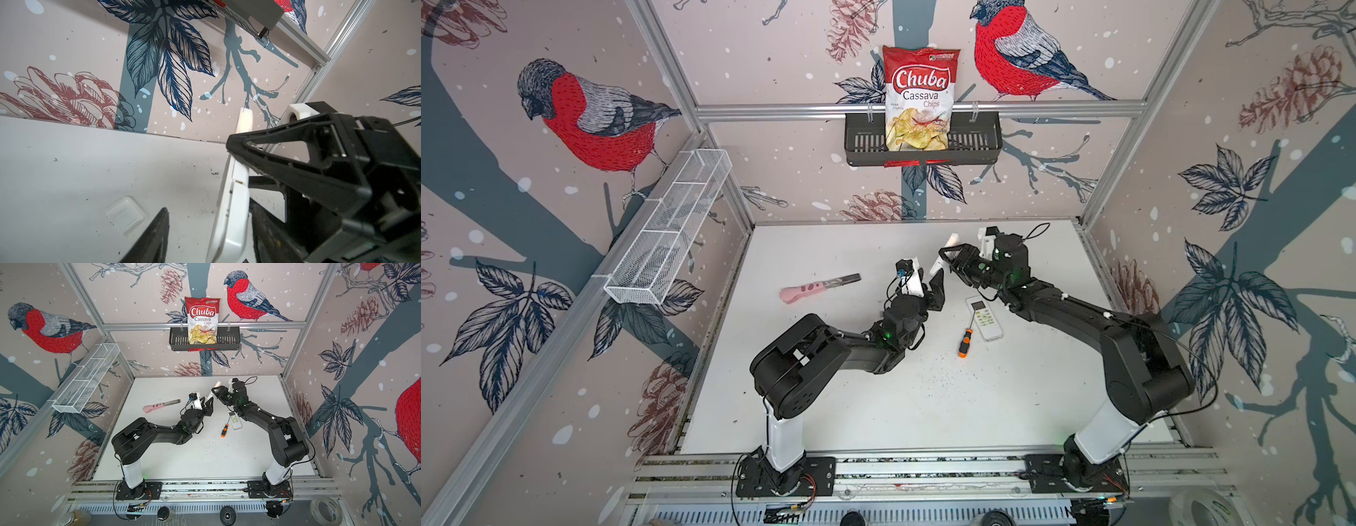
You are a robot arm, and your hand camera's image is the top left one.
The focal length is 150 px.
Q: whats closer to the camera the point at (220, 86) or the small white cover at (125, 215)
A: the small white cover at (125, 215)
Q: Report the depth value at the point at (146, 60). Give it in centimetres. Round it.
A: 39 centimetres
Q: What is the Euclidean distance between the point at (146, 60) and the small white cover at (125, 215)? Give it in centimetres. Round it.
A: 33 centimetres
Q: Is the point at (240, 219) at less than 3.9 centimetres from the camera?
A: no
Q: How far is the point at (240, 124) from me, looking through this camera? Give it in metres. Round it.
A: 0.15 metres
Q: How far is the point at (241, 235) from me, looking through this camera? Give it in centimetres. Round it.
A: 8 centimetres
